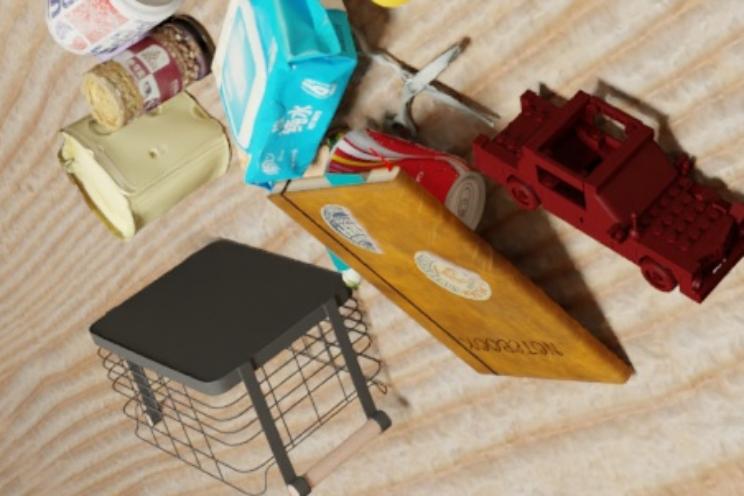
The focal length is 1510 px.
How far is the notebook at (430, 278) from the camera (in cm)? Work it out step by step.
Edges: (272, 195), (632, 372)
Physical size: about 28.3 cm
Size in pixels = sqrt((632 - 272)^2 + (372 - 195)^2) = 401 px
Distance = focal length * physical size / size in pixels = 1510 * 28.3 / 401 = 106.6 cm
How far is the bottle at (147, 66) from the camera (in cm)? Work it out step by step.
Edges: (90, 110), (208, 34)
Physical size: about 11.7 cm
Size in pixels = sqrt((208 - 90)^2 + (110 - 34)^2) = 140 px
Distance = focal length * physical size / size in pixels = 1510 * 11.7 / 140 = 126.2 cm
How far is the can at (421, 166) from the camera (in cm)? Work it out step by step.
Edges: (331, 148), (486, 199)
Physical size: about 11.6 cm
Size in pixels = sqrt((486 - 331)^2 + (199 - 148)^2) = 163 px
Distance = focal length * physical size / size in pixels = 1510 * 11.6 / 163 = 107.5 cm
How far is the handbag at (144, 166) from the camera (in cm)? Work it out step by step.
Edges: (82, 195), (205, 110)
Physical size: about 13.2 cm
Size in pixels = sqrt((205 - 82)^2 + (195 - 110)^2) = 150 px
Distance = focal length * physical size / size in pixels = 1510 * 13.2 / 150 = 132.9 cm
